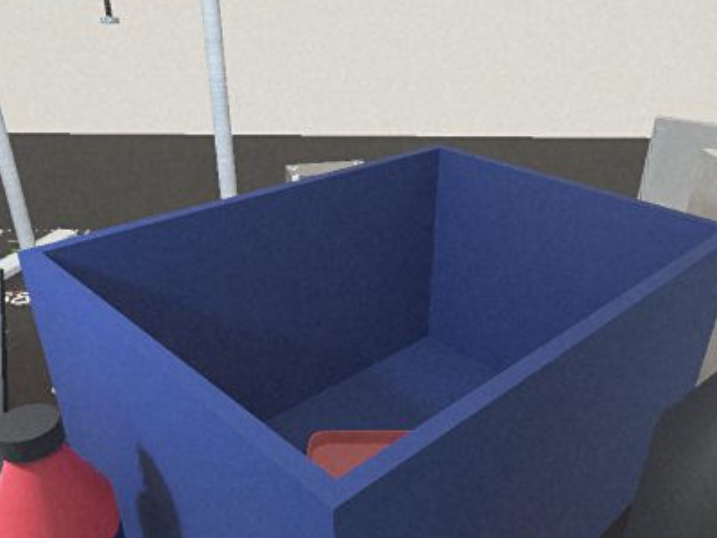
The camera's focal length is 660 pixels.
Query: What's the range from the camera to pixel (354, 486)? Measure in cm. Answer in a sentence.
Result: It's about 24.0 cm away.
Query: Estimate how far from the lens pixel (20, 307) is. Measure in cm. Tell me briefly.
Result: Roughly 82.0 cm.
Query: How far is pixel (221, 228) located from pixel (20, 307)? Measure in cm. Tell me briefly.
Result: Around 43.4 cm.
